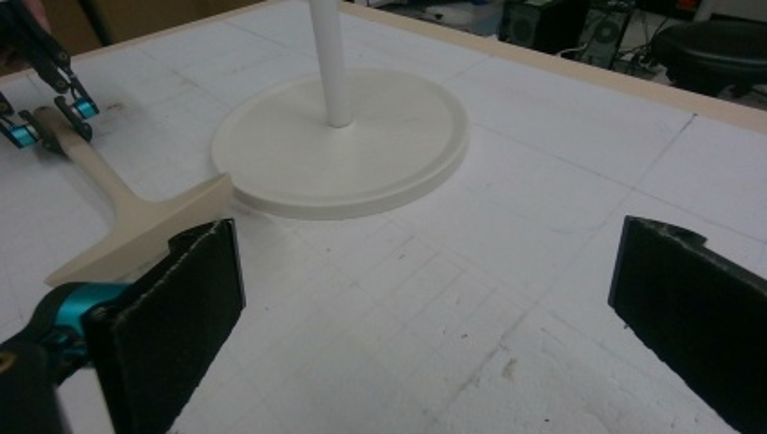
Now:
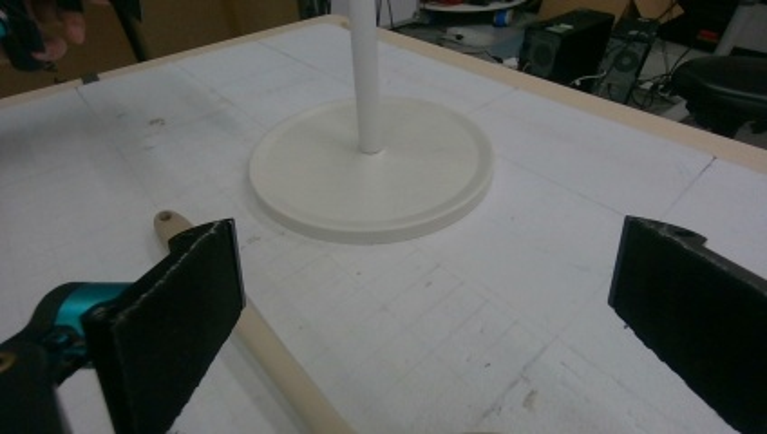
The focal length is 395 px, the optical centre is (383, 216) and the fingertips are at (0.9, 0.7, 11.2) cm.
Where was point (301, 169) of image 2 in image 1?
[266, 146]
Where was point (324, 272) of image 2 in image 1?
[291, 250]
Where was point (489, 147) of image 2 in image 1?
[464, 115]
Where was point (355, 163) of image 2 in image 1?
[323, 137]
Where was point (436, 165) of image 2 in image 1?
[409, 135]
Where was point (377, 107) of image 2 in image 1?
[343, 80]
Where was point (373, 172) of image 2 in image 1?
[342, 146]
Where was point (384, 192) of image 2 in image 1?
[354, 165]
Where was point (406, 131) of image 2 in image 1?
[376, 102]
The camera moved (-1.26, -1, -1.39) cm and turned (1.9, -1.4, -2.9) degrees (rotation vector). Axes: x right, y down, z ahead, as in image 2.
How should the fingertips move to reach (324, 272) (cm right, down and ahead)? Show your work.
Match in image 1: (291, 250)
Lens distortion: small
Corrected for the turn = (291, 250) rotated by (-1.9, 1.4, 2.9) degrees = (299, 259)
Parallax in x = 299 − 324 = -25 px
Pixels from centre = 299 − 383 = -84 px
Depth = (focal length × move right − pixels from centre × move ahead) ÷ parallax = (395 × (-1.26) − (-84) × (-1.39)) ÷ (-25) = (-497.7 − 116.76) ÷ (-25) = -614.46 ÷ (-25) = 24.6 cm
Right of the camera = (x − centre x) × depth ÷ focal length = (324 − 383) × 24.6 ÷ 395 = -3.7 cm
Down from the camera = (y − centre y) × depth ÷ focal length = (272 − 216) × 24.6 ÷ 395 = 3.5 cm
Offset = (right, down, depth) − fingertips = (-3.7, 3.5, 24.6) − (0.9, 0.7, 11.2) = (-4.6, 2.8, 13.4) cm
Would the fingertips close on that exact spot? no
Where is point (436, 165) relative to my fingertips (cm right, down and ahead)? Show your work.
Match in image 1: (409, 135)
Lens distortion: small
Corrected for the turn = (409, 135) rotated by (-1.9, 1.4, 2.9) degrees = (422, 150)
Parallax in y = 150 − 165 = -15 px
Pixels from centre = 150 − 216 = -66 px
Depth = (focal length × move down − pixels from centre × move ahead) ÷ parallax = (395 × (-1) − (-66) × (-1.39)) ÷ (-15) = (-395 − 91.74) ÷ (-15) = -486.74 ÷ (-15) = 32.4 cm
Right of the camera = (x − centre x) × depth ÷ focal length = (436 − 383) × 32.4 ÷ 395 = 4.3 cm
Down from the camera = (y − centre y) × depth ÷ focal length = (165 − 216) × 32.4 ÷ 395 = -4.2 cm
Offset = (right, down, depth) − fingertips = (4.3, -4.2, 32.4) − (0.9, 0.7, 11.2) = (3.4, -4.9, 21.2) cm
Would the fingertips close on that exact spot? no
